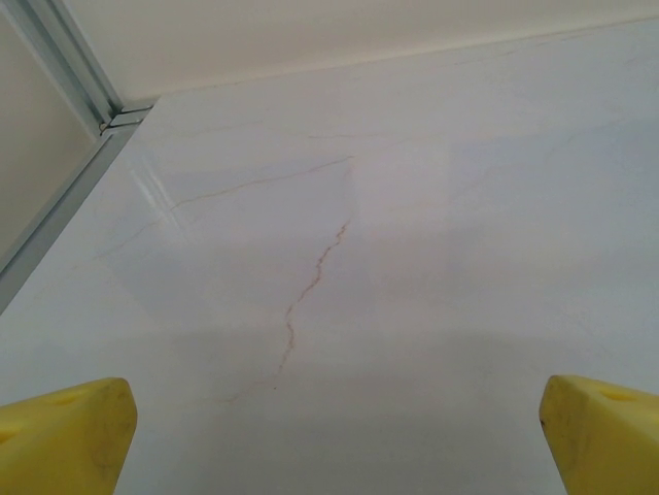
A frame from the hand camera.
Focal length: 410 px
1. From where the camera is, is point (x=326, y=152) the more distant one compared to the rail near (x=57, y=196)? Yes or no?
No
2. I want to know how far point (x=349, y=447) is from the camera.
15.2 centimetres
3. What's the depth of point (x=346, y=147) in this frame?
29.1 centimetres
4. Depth reading at point (x=163, y=273)?
23.6 centimetres
5. Give me the range from the camera to point (x=560, y=410).
8.6 centimetres
